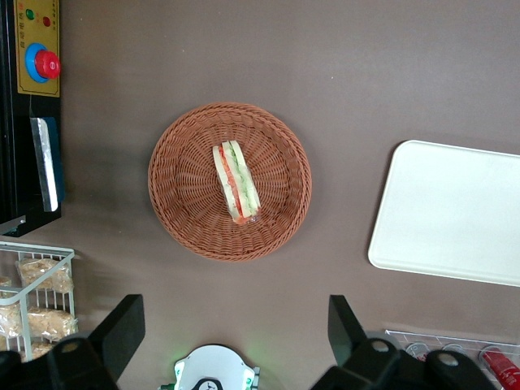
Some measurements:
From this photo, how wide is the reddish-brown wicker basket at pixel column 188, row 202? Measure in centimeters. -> Roughly 29.0 centimeters.
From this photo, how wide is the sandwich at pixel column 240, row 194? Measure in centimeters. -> Roughly 5.0 centimeters.
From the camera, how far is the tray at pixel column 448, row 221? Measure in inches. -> The camera is 24.7 inches from the tray at pixel column 448, row 221.
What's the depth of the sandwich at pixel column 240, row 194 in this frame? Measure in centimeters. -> 51.2 centimeters from the camera.
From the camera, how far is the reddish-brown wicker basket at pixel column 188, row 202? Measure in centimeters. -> About 61.9 centimeters from the camera.
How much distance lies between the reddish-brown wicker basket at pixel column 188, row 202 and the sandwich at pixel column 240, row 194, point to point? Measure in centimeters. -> About 15.3 centimeters apart.
